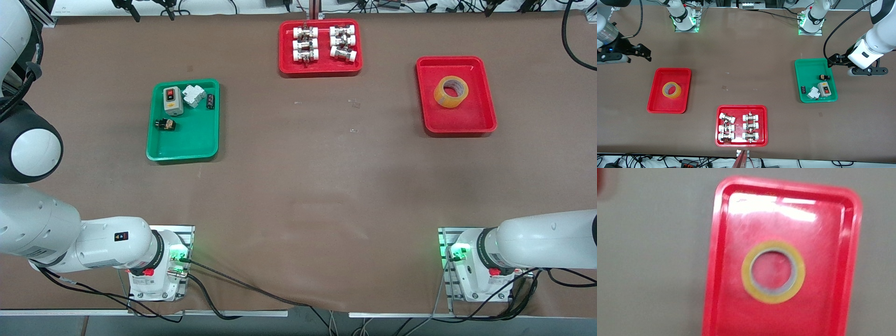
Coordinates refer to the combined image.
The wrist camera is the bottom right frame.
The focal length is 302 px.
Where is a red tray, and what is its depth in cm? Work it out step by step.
Location: (735, 327)
Endpoints: (708, 264), (852, 279)
Apparent size = √((852 - 708)² + (279 - 264)²) = 145 px
Real size ≈ 26.6 cm
Distance from the camera = focal length · real size / apparent size = 302 · 26.6 / 145 = 55.4 cm
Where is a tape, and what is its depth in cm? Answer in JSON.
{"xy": [773, 271], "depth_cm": 57.4}
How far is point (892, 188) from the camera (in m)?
0.560
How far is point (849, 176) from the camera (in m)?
0.557
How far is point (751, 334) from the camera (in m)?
0.586
